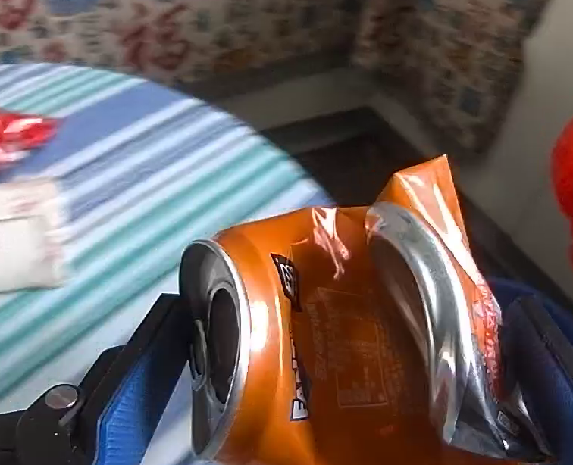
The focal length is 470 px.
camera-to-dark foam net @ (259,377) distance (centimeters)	No dark foam net in view
foreground pick, point (230,142) vs point (491,360)	point (491,360)
orange can pixel	(320,341)
farther-by point (0,7) vs point (326,375) (centimeters)	41.7
